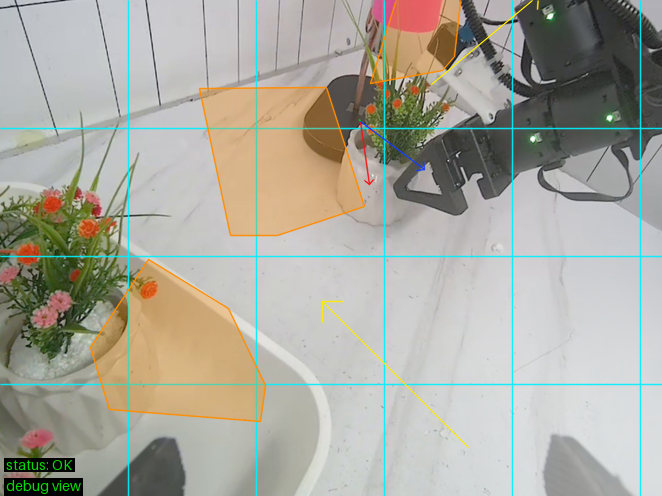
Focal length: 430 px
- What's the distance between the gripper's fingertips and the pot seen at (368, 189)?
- Something like 15 inches.
